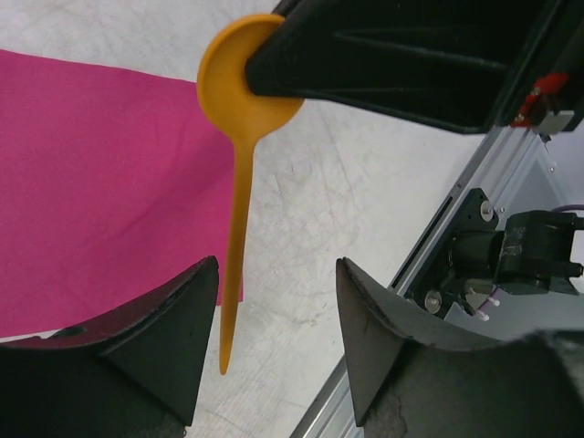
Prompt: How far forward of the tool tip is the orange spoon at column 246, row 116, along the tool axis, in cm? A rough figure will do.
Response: The orange spoon at column 246, row 116 is 3cm ahead.

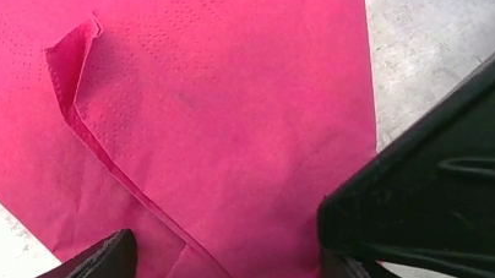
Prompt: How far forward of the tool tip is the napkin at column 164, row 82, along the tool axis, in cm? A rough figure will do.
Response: The napkin at column 164, row 82 is 4cm ahead.

